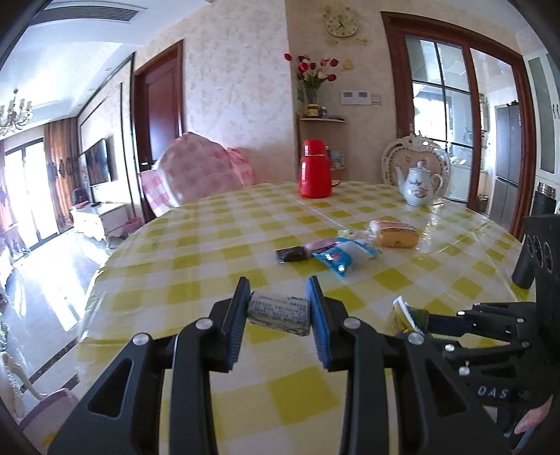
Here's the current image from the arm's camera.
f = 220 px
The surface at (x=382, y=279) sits 0.34 m from the camera.
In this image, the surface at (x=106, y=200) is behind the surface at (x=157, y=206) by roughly 1.64 m.
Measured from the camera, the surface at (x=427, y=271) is 0.34 m away.
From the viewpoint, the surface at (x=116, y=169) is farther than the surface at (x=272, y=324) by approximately 2.28 m.
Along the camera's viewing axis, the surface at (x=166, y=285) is 0.35 m out.
